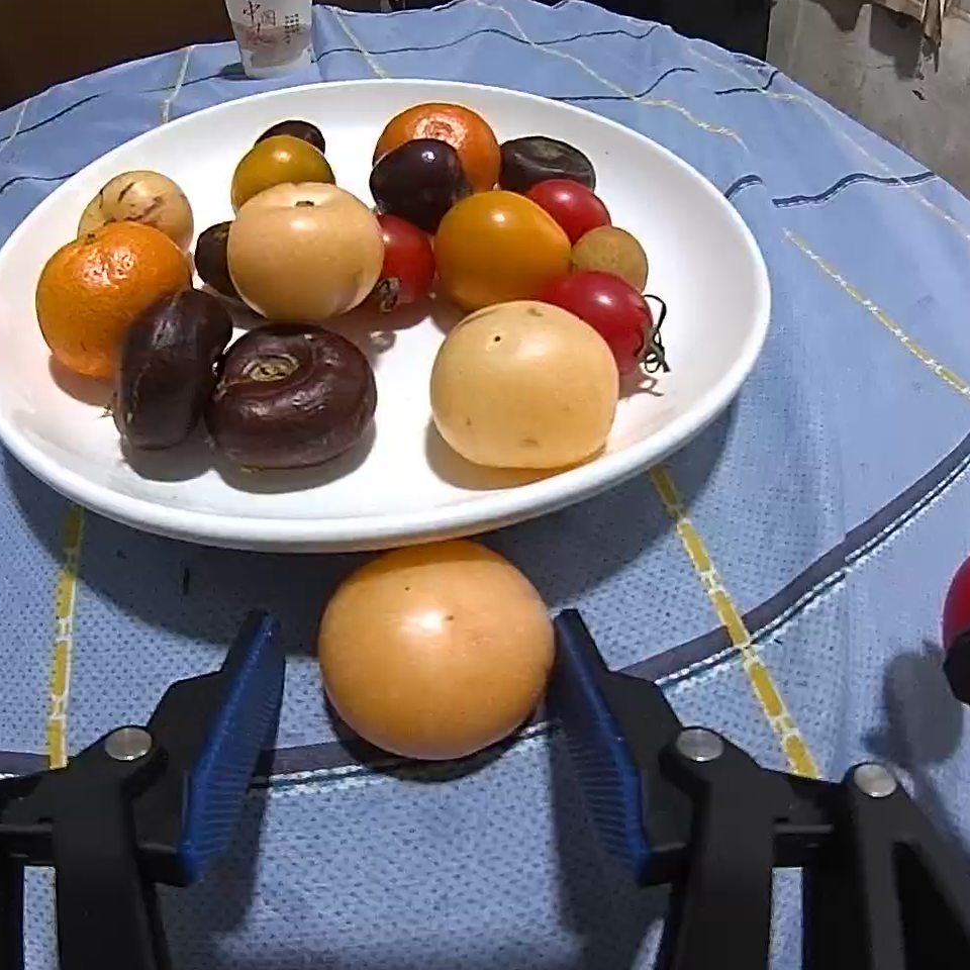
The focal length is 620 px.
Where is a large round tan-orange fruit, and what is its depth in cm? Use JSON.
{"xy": [433, 638], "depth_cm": 10.1}
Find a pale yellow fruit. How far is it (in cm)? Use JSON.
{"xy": [523, 378], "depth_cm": 12.4}
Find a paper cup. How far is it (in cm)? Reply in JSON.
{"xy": [271, 8], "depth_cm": 34.7}
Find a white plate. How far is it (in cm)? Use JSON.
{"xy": [400, 487], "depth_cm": 14.3}
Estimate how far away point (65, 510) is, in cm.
15.4
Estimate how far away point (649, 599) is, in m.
0.134
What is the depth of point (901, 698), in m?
0.108
